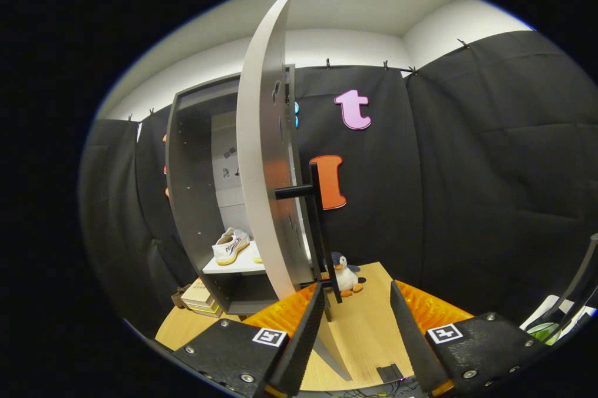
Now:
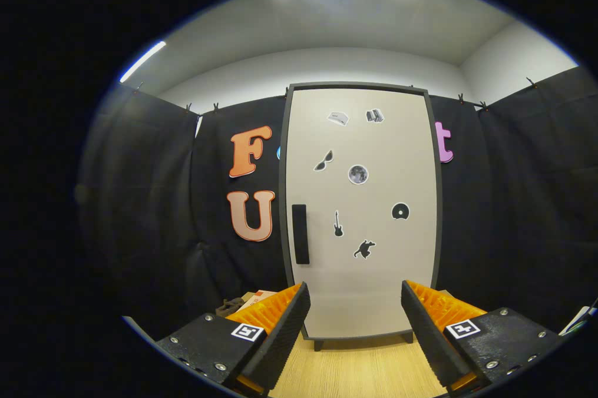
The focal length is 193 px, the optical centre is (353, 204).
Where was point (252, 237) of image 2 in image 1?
hidden
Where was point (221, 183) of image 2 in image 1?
[160, 181]
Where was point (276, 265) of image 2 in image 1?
hidden
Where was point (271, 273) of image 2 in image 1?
hidden
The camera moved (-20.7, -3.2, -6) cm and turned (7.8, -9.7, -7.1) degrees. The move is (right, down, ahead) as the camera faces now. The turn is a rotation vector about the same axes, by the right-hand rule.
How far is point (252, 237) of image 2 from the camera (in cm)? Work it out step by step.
In image 1: hidden, so can't triangulate
Depth by eye ≈ 92.3 cm
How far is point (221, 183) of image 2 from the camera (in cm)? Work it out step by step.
In image 1: (160, 181)
Lens distortion: too large to triangulate
Depth by eye ≈ 90.1 cm
